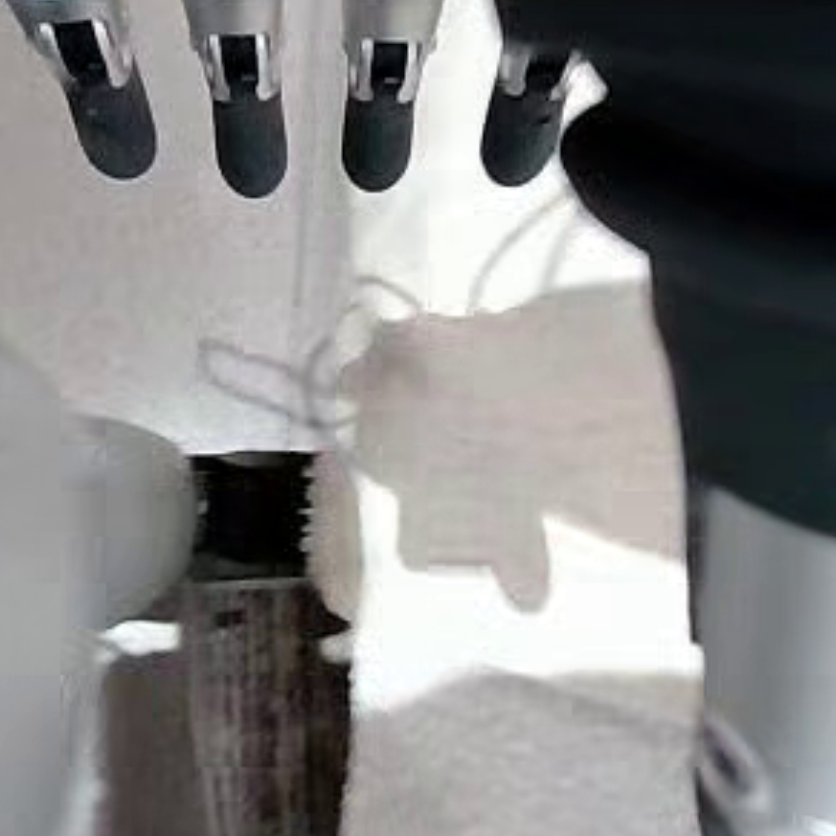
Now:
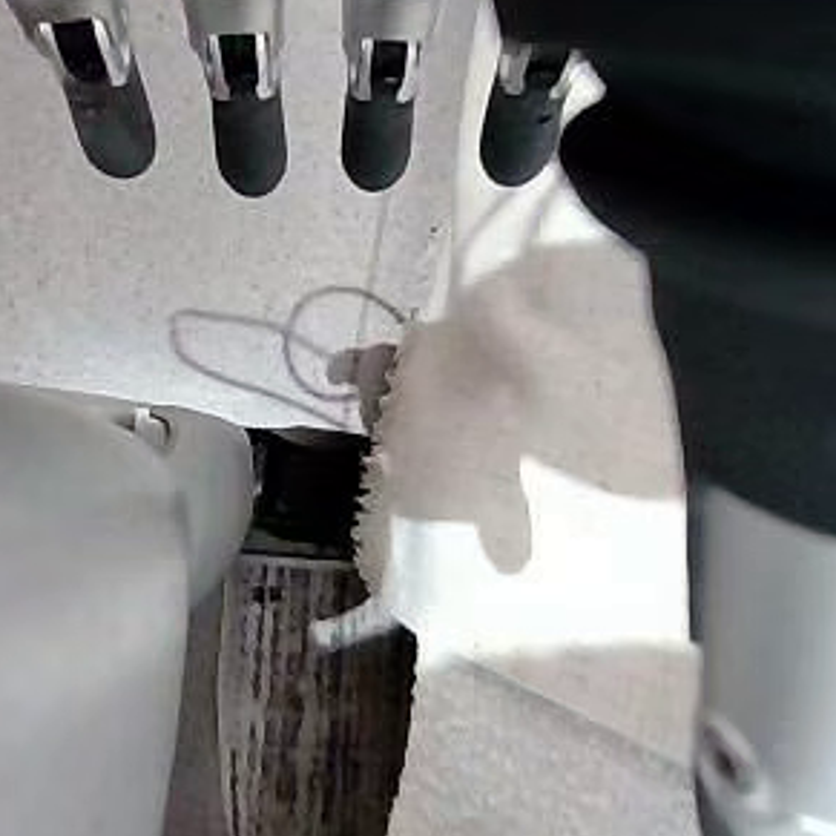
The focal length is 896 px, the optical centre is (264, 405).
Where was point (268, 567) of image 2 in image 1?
[229, 592]
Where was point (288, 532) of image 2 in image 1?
[243, 555]
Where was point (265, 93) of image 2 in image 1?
on the gripper
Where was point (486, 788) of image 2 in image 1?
[422, 755]
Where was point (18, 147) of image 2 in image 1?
out of view
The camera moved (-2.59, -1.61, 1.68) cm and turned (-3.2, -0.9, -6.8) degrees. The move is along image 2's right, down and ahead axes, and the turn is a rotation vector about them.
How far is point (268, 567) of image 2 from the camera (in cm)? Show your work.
In image 1: (229, 592)
Lens distortion: small
With the camera's turn undone = (229, 592) rotated by (3.2, 0.9, 6.8) degrees = (225, 536)
Disparity in x = 225 - 268 = -43 px
Pixels from centre = 225 - 264 = -39 px
Depth = (focal length · move right - pixels from centre · move ahead) / disparity = (896 · (-2.59) - (-39) · 1.68) / (-43) = (-2320.64 - (-65.52)) / (-43) = -2255.12 / (-43) = 52.4 cm
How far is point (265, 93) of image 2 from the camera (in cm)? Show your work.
In image 1: it moves with the camera, so can't triangulate
Estimated depth ≈ 17.2 cm
